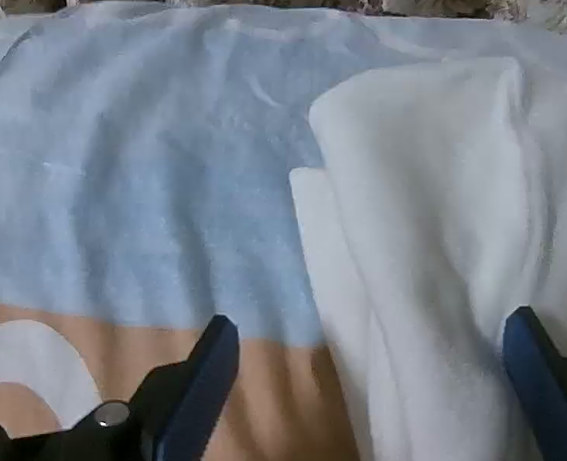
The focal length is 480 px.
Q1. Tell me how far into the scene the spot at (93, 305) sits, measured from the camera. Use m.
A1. 0.168m

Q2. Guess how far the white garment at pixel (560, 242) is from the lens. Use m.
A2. 0.129m

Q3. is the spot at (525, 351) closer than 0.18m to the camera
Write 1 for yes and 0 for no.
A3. 1

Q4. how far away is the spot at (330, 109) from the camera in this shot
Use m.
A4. 0.154m

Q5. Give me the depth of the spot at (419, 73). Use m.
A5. 0.163m

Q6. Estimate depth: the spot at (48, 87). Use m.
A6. 0.245m

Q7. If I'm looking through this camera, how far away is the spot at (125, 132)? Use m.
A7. 0.222m

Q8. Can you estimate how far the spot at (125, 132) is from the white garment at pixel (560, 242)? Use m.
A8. 0.195m

